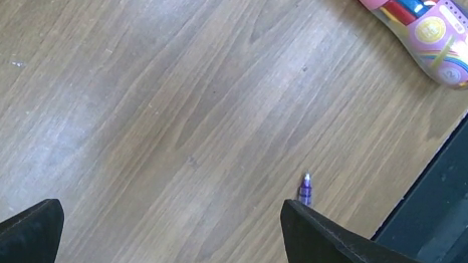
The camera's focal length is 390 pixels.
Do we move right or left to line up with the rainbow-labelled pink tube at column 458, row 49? Right.
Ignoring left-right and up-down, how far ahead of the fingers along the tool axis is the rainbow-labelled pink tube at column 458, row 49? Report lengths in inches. ~6.2 inches.
